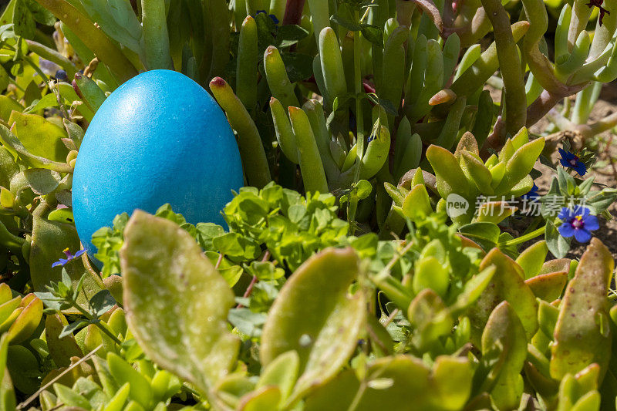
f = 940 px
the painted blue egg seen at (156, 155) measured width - 44 mm
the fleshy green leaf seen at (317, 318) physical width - 19 mm
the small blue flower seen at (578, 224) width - 11 mm
